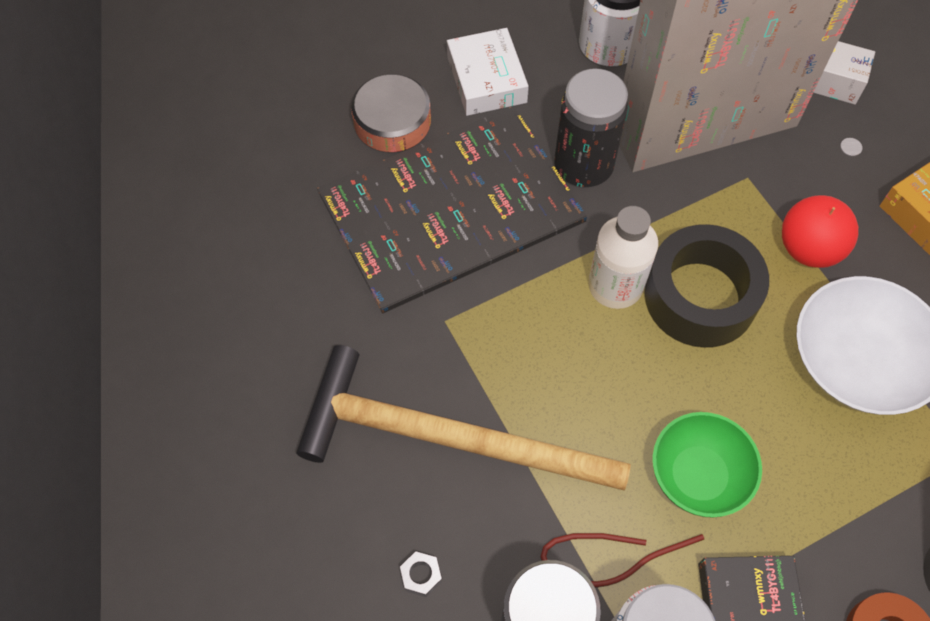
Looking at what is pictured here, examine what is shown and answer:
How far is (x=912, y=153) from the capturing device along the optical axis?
3.530ft

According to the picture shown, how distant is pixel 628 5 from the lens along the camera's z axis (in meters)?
1.043

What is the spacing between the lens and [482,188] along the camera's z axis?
1.045 metres

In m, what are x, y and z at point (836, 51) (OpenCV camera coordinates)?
(0.409, -0.284, 1.090)

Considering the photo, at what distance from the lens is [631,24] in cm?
106.7

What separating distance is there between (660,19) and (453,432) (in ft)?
1.362

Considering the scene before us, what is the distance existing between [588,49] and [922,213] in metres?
0.395

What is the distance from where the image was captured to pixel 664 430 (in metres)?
0.900

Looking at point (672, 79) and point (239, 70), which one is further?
point (239, 70)

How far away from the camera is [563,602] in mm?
758

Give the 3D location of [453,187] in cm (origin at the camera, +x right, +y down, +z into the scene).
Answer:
(-1.3, -12.9, 104.6)

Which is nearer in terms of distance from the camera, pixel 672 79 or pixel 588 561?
pixel 588 561

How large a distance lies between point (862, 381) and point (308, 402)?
53.3 cm

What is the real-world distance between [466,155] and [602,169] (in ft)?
0.482

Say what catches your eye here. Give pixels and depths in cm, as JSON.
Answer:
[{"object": "box", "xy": [487, 71], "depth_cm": 109.1}]

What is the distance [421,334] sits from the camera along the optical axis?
98.1 centimetres

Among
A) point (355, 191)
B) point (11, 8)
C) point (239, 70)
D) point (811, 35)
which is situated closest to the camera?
point (11, 8)

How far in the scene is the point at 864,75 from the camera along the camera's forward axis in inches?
42.32
